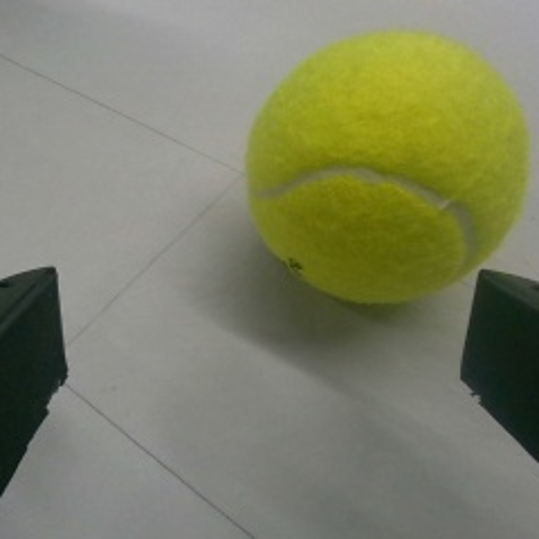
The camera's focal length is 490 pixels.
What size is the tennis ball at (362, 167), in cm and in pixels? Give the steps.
True size ≈ 6.1 cm
Opposite edges: (248, 167), (526, 167)
Size in pixels = 526 − 248 = 278 px
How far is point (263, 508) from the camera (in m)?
0.111
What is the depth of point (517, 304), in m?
0.067
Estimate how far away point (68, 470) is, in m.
0.116
